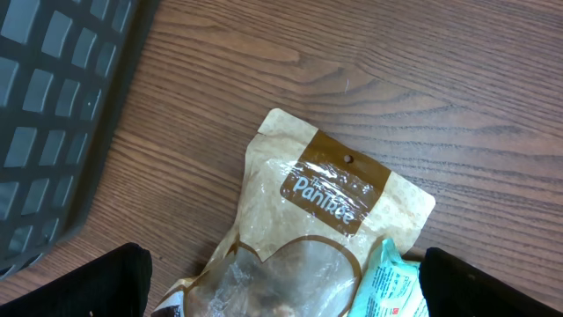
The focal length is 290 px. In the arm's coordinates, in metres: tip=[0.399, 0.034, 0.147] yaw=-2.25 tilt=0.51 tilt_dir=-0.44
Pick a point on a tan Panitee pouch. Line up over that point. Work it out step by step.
Tan Panitee pouch: at (325, 202)
Going straight down, the gripper lands at: (302, 209)
Offset right in the picture: about 0.018 m
Offset up in the picture: about 0.005 m
Picture right, in the arm's axes = (cos(yaw), sin(yaw)) = (cos(-2.25), sin(-2.25)) = (-0.628, -0.778)
Picture up, in the arm's axes = (-sin(yaw), cos(yaw)) = (0.778, -0.628)
Move = offset right * picture right + offset up * picture up = 0.018 * (-0.628, -0.778) + 0.005 * (0.778, -0.628) = (-0.007, -0.017) m
New position = tip + move = (0.399, 0.034) + (-0.007, -0.017) = (0.392, 0.017) m
Length of the move = sqrt((-0.007)^2 + (-0.017)^2) = 0.018 m
Lined up already (within 0.02 m)? 0.018 < 0.02, so yes
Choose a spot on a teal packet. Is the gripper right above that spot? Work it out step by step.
Teal packet: at (390, 296)
Going straight down, the gripper lands at: (302, 209)
Offset right in the picture: about 0.064 m
Offset up in the picture: about -0.060 m
Picture right, in the arm's axes = (cos(yaw), sin(yaw)) = (cos(-2.25), sin(-2.25)) = (-0.628, -0.778)
Picture up, in the arm's axes = (-sin(yaw), cos(yaw)) = (0.778, -0.628)
Move = offset right * picture right + offset up * picture up = 0.064 * (-0.628, -0.778) + (-0.060) * (0.778, -0.628) = (-0.087, -0.012) m
New position = tip + move = (0.399, 0.034) + (-0.087, -0.012) = (0.312, 0.022) m
Length of the move = sqrt((-0.087)^2 + (-0.012)^2) = 0.088 m
Lined up (within 0.02 m)? 0.088 >= 0.02, so no
